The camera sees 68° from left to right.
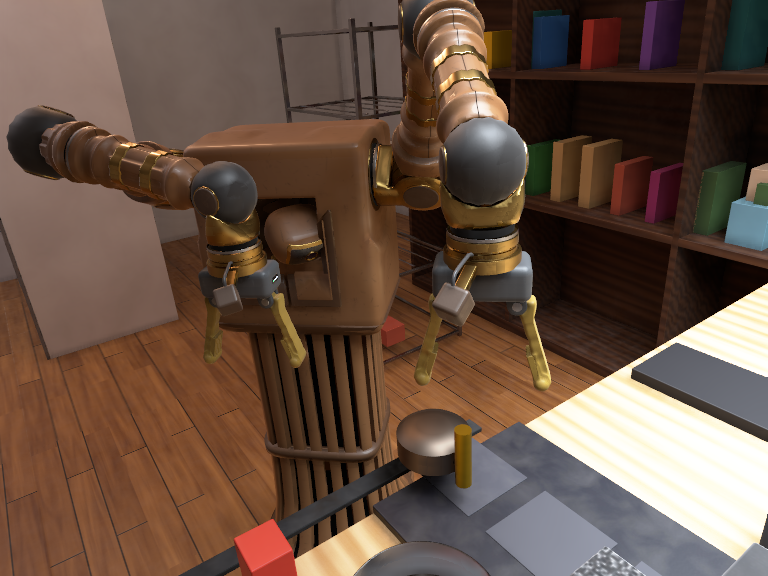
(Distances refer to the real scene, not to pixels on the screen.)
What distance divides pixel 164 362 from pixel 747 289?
2451 millimetres

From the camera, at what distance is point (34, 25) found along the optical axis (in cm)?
231.4

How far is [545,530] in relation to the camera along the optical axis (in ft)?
2.277

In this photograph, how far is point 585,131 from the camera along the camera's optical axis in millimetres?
2455

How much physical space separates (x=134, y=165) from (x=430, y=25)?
36.1cm

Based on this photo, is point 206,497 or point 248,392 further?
point 248,392

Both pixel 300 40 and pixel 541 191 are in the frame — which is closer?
pixel 541 191

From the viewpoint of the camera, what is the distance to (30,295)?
2.603 m

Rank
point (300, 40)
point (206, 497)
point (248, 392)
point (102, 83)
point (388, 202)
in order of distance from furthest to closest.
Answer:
1. point (300, 40)
2. point (102, 83)
3. point (248, 392)
4. point (206, 497)
5. point (388, 202)

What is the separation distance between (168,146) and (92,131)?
12.196 ft

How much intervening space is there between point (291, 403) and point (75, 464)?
1.323 meters

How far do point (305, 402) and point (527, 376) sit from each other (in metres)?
1.416

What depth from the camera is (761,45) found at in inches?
66.70

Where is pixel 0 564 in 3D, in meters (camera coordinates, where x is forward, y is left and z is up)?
(1.638, 1.111, -0.801)

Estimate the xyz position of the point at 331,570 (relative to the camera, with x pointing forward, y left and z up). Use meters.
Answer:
(0.681, 0.063, -0.340)

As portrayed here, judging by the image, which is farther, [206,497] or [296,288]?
[206,497]

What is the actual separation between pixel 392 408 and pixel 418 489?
1.435 metres

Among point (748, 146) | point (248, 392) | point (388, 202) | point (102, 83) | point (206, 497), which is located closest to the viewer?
point (388, 202)

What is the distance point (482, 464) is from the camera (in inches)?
31.74

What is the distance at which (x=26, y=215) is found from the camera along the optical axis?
249.9 cm

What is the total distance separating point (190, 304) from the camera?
3215mm

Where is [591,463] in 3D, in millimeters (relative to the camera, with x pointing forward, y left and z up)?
(816, -299, -253)

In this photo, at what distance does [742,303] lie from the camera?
4.029 feet
